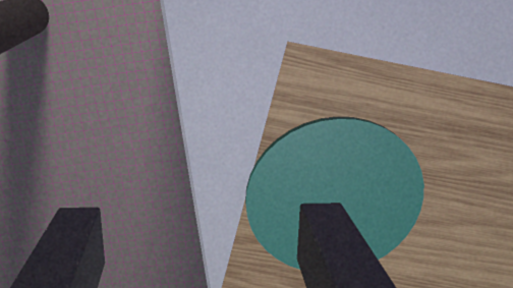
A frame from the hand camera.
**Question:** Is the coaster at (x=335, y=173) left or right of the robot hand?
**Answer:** right

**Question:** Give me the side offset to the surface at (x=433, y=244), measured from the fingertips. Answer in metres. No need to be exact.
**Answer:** Roughly 0.15 metres right for the surface at (x=433, y=244).

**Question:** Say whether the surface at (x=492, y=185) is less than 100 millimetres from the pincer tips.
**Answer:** no

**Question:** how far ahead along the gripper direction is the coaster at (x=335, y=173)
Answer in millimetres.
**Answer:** It's 145 millimetres.

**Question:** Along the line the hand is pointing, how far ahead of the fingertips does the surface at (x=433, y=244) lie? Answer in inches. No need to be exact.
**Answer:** Still 6 inches.

